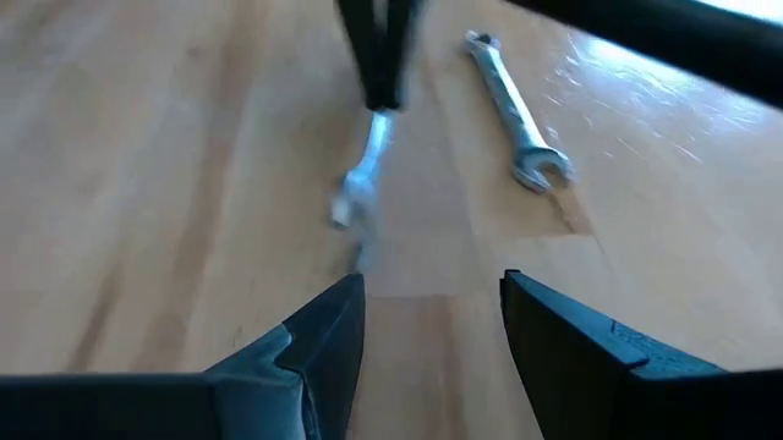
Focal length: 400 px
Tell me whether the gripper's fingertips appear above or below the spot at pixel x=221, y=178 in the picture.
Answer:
Below.
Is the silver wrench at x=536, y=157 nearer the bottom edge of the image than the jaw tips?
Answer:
No.
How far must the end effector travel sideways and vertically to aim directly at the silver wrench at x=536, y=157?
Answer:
4.4 cm to the right and 2.5 cm up.
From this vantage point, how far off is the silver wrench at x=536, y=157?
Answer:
15.7 cm.
